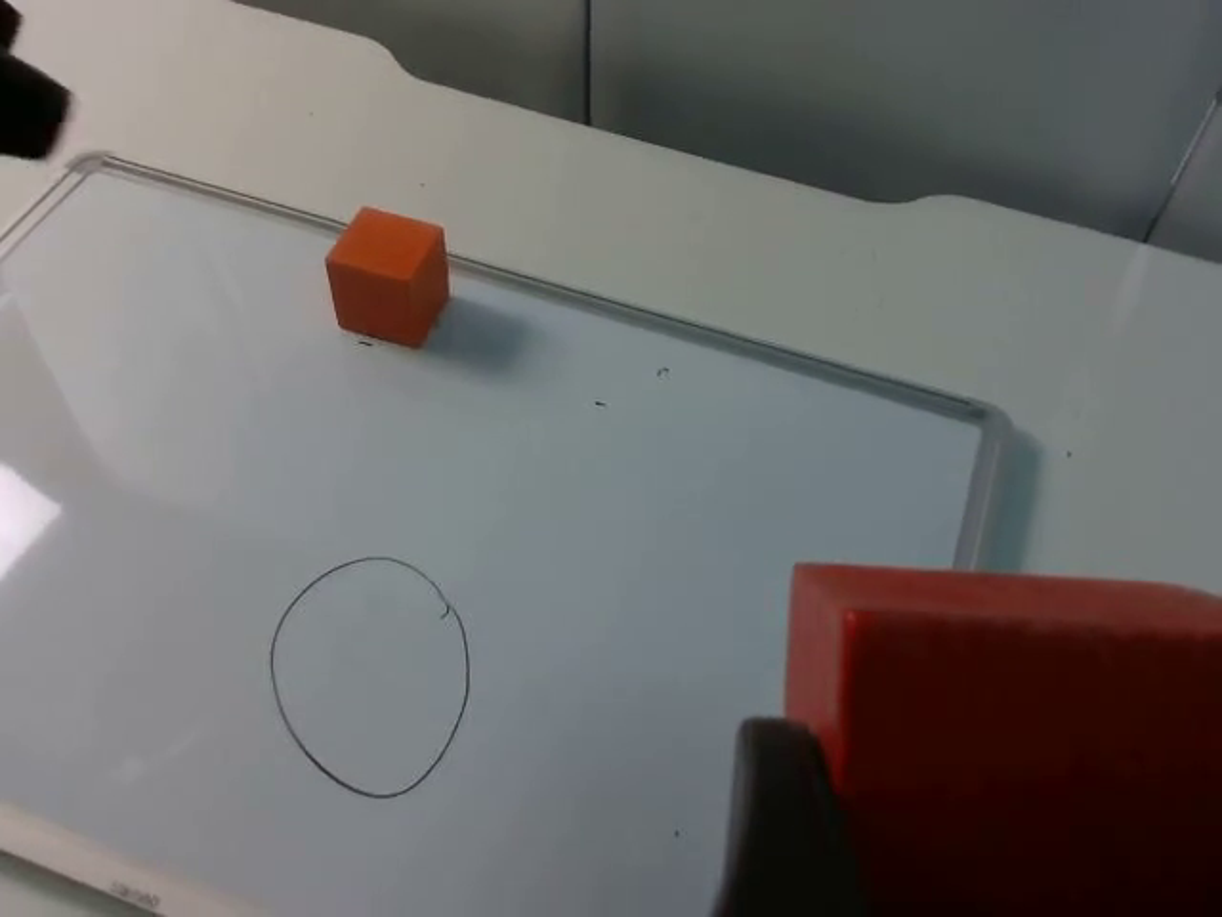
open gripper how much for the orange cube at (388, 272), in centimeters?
7.2 centimeters
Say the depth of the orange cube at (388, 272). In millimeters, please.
618 millimeters
